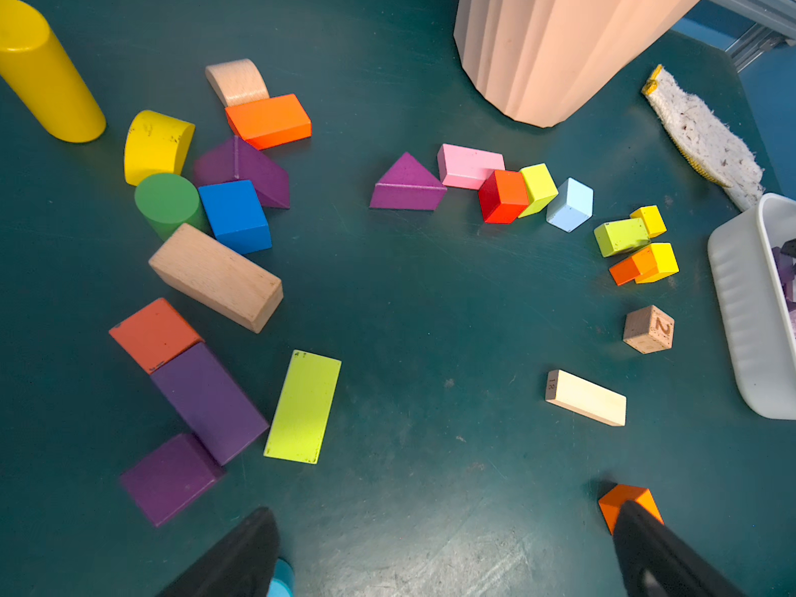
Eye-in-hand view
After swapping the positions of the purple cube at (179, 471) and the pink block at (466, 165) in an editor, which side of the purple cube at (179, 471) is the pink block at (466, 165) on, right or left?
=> Left.
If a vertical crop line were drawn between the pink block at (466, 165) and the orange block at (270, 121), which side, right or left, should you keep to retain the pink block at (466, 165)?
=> Right.
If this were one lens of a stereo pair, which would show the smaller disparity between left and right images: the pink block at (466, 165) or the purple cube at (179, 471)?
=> The pink block.
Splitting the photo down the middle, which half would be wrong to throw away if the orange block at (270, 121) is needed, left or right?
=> Left.
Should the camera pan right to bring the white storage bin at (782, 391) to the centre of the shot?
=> Yes.
